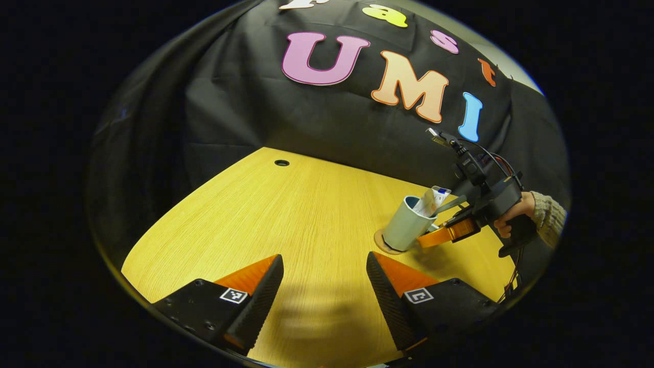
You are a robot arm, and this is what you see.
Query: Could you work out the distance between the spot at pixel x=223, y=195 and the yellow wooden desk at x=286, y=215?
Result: They're about 15.9 centimeters apart.
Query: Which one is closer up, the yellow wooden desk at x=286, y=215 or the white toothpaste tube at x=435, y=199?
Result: Pretty sure it's the white toothpaste tube.
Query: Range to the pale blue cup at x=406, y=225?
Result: I'd say 25.8 centimeters.
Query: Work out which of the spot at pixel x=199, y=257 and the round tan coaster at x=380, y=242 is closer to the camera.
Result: The spot at pixel x=199, y=257 is nearer the lens.
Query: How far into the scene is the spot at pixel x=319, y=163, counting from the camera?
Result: Looks like 63.3 centimeters.
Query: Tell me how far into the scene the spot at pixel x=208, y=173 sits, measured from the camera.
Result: Depth: 61.8 centimeters.
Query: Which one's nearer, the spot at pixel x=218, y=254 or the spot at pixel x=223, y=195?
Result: Closer: the spot at pixel x=218, y=254
